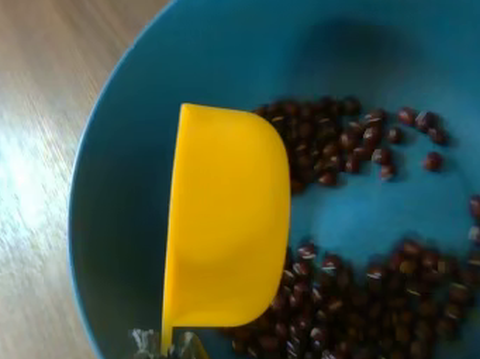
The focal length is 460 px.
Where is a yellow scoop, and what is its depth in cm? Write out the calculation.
Position in the image: (230, 200)
Edges: (221, 325), (237, 112)
Size in pixels = √((237 − 221)² + (325 − 112)²) = 214 px
True size ≈ 5.3 cm
Distance = focal length × true size / size in pixels = 460 × 5.3 / 214 = 11.4 cm
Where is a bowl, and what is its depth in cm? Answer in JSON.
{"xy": [468, 27], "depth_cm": 15.2}
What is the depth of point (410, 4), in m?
0.158
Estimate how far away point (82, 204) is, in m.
0.175
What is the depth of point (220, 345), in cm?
17.9
